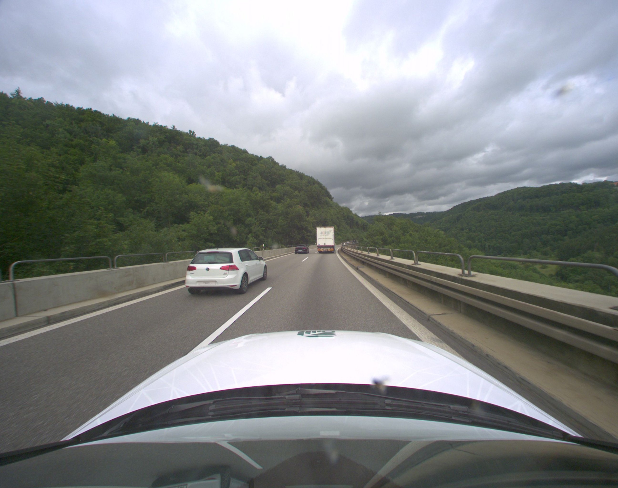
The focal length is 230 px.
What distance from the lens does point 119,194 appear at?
152 ft

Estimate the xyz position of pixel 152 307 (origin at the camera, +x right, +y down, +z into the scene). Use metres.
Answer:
(-3.90, 1.55, 5.61)

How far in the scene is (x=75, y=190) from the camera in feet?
30.0

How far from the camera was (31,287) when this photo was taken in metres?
4.93

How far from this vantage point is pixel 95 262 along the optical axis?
10.3 meters

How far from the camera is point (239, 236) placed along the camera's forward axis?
55980 mm

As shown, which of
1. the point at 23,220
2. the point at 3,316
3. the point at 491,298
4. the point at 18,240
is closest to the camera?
the point at 491,298

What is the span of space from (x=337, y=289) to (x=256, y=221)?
56.6 m

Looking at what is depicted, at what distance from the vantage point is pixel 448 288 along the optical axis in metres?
4.64

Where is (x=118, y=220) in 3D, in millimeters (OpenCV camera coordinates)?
(-36717, -4209, 43664)

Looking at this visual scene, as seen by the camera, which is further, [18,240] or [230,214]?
[230,214]

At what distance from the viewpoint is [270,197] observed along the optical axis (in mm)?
69038

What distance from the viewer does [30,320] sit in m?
4.38

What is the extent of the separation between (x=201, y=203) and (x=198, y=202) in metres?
1.45

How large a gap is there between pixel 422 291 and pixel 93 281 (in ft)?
29.1

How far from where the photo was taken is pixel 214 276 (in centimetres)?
568

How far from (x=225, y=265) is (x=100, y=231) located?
26.8 ft

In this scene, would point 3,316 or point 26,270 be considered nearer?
point 3,316

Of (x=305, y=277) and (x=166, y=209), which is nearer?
(x=305, y=277)

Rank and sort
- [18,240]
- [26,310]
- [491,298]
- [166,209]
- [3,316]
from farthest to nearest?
[166,209], [18,240], [26,310], [3,316], [491,298]

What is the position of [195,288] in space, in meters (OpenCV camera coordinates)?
(-2.88, 1.11, 5.66)

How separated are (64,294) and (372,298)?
764 centimetres

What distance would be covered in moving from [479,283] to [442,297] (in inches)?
51.9
